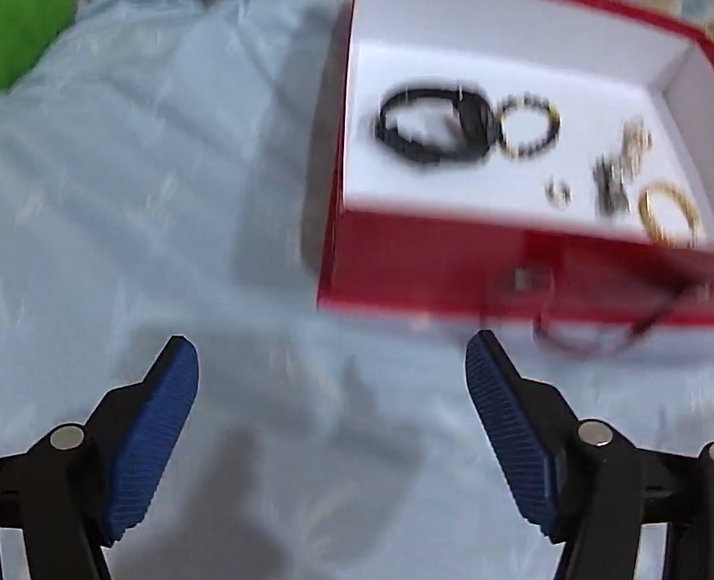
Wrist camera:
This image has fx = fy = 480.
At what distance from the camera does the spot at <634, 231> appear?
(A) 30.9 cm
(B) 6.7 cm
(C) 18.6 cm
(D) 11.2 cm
A
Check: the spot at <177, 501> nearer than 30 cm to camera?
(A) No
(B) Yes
B
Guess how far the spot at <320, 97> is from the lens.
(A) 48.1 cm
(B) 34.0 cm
B
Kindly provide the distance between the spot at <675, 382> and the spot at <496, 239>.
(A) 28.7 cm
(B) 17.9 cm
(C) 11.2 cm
B
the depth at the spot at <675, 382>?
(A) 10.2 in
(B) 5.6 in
A
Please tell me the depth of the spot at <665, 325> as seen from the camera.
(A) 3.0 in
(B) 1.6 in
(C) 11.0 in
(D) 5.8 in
C
